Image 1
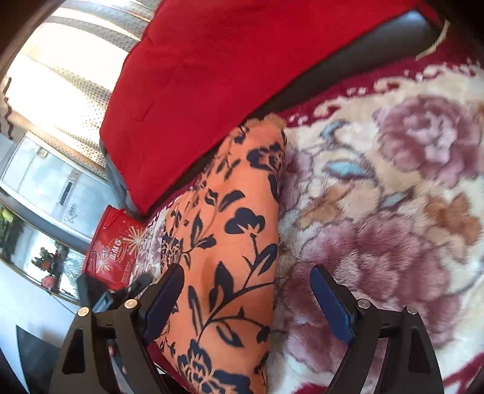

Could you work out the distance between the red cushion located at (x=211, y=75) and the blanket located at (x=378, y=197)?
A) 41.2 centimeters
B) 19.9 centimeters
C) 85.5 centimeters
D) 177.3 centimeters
A
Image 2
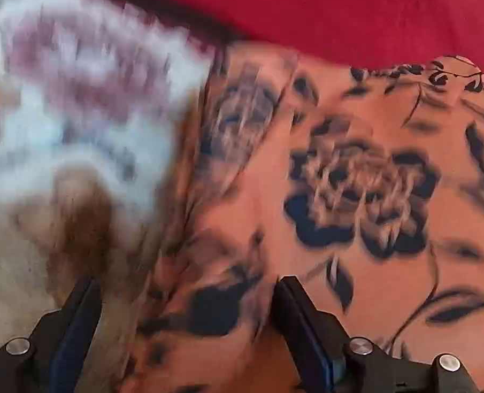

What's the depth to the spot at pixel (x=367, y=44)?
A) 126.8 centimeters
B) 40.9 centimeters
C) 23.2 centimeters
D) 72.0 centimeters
B
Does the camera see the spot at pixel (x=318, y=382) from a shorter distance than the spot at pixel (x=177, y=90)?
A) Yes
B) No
A
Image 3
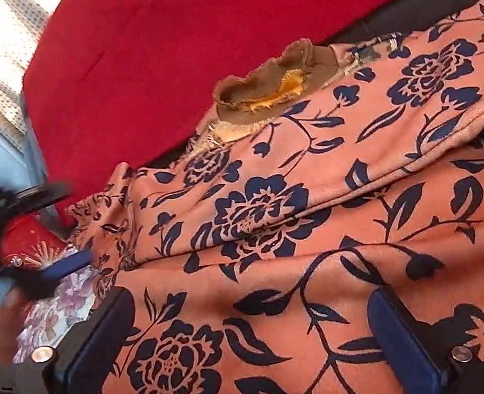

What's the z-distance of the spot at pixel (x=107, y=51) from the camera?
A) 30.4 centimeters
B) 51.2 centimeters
B
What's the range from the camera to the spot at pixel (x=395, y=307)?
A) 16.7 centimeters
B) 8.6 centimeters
B
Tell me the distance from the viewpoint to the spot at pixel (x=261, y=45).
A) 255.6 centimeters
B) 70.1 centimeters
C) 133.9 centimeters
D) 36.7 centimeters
D
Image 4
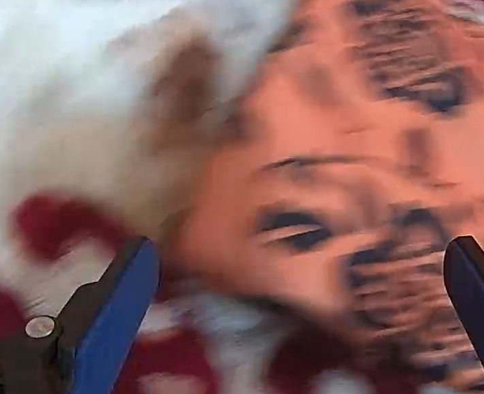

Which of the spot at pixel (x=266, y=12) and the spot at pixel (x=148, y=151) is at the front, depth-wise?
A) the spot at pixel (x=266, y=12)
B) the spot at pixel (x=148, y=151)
B
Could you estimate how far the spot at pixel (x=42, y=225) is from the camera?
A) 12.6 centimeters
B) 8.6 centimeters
A
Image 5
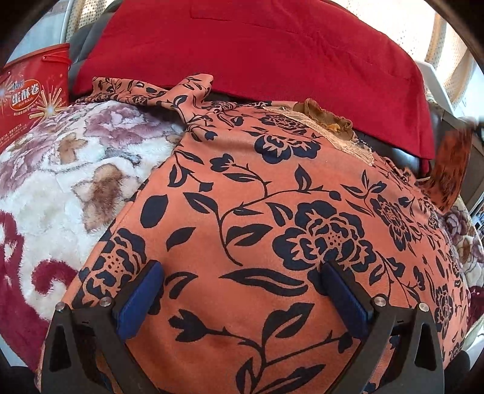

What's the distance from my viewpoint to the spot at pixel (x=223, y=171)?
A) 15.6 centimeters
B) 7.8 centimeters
A
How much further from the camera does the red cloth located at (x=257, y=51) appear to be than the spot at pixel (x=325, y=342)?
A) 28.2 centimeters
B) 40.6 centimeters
A
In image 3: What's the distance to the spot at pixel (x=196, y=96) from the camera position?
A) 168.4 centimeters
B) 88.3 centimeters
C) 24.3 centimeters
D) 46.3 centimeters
D
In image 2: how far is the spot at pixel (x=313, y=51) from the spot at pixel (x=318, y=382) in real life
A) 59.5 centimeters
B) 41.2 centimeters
B
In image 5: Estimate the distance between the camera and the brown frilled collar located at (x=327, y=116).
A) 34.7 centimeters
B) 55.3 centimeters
A
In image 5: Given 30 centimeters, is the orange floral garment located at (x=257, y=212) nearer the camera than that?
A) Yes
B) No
A
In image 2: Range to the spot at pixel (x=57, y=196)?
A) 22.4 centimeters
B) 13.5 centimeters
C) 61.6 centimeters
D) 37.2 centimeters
B
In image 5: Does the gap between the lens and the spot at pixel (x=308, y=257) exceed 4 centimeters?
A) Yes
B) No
A
